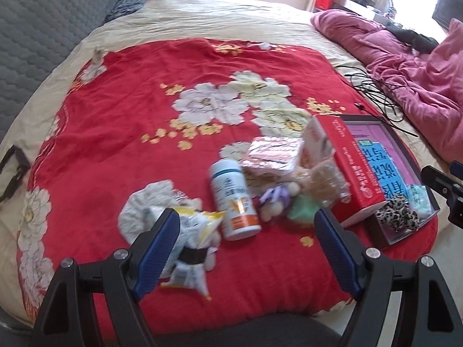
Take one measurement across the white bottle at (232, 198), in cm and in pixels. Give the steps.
True size ≈ 4.8 cm
Opposite edges: (215, 203), (249, 194)
Size in pixels = √((249 − 215)² + (203 − 194)²) = 35 px
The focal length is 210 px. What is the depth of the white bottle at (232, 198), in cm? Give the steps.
Depth = focal length × true size ÷ size in pixels = 210 × 4.8 ÷ 35 = 28.8 cm
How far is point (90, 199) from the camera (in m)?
0.253
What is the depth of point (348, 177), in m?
0.269
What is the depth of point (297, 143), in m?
0.338
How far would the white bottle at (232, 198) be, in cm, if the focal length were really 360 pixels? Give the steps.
Depth = focal length × true size ÷ size in pixels = 360 × 4.8 ÷ 35 = 49.4 cm
